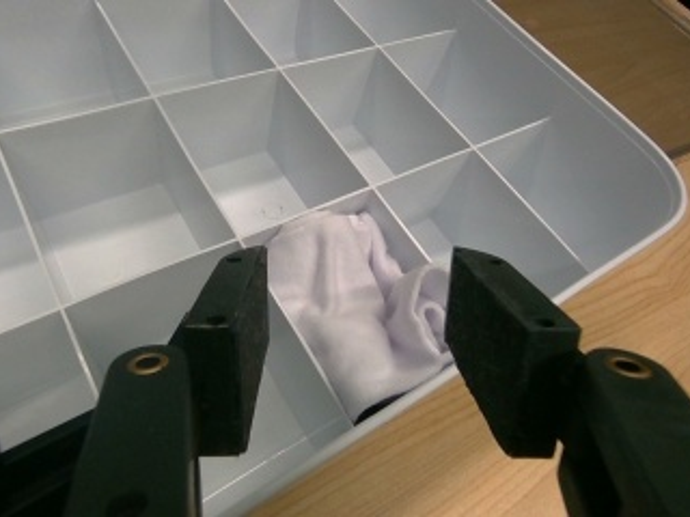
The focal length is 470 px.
- Checking: how far is the spot at pixel (x=149, y=63) from my camera right now, in inches? Answer in JSON.
- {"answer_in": 11.7}
- Checking: how far is the spot at pixel (x=134, y=24) from my camera right now, in inches? Answer in JSON.
- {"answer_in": 10.7}
- Checking: how far is the spot at pixel (x=486, y=119) from my camera right now, in inches? Answer in JSON.
- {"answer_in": 12.8}
- Checking: how far is the spot at pixel (x=29, y=477) from my camera right now, in inches? Answer in JSON.
- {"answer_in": 2.4}
- Checking: how far is the spot at pixel (x=63, y=177) from my camera right now, in inches? Answer in JSON.
- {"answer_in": 9.0}
